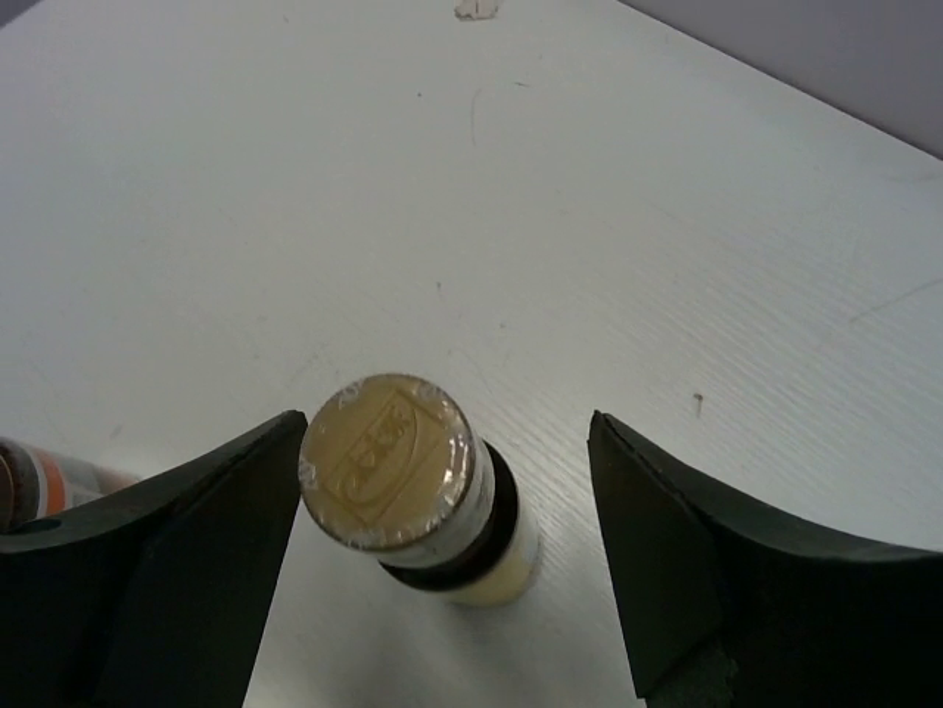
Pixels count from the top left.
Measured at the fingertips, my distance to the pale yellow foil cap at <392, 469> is 64mm.
